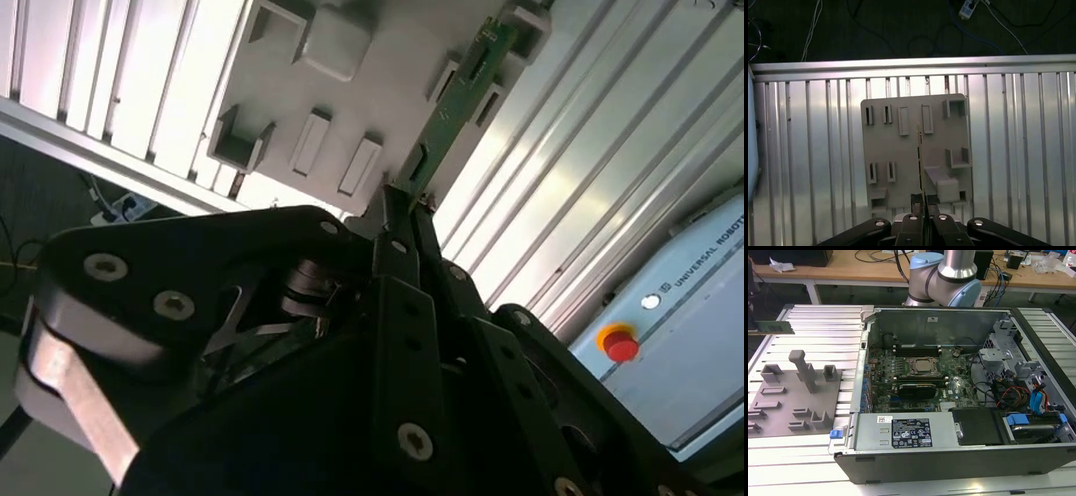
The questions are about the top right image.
Input: Is pixel x=1010, y=148 or pixel x=797, y=60 the nearer one?
Output: Weighing pixel x=1010, y=148 against pixel x=797, y=60 for camera distance, the nearer is pixel x=1010, y=148.
Input: Let me know the depth of the grey fixture plate seen at x=897, y=148. Use centimetres.
Output: Looking through the camera, the grey fixture plate seen at x=897, y=148 is about 39.9 centimetres away.
Input: Between pixel x=980, y=108 and the grey fixture plate seen at x=897, y=148, how far is it in centimetres?
Output: A straight line from the grey fixture plate seen at x=897, y=148 to pixel x=980, y=108 would be 18.8 centimetres long.
